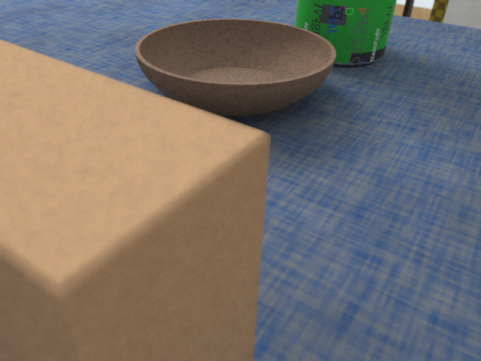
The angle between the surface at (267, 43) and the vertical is 36°.
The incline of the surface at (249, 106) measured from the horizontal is 51°.
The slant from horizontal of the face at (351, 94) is 0°.
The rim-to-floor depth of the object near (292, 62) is 2.8 cm.
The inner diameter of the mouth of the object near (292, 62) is 11.8 cm.
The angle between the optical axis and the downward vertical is 54°.
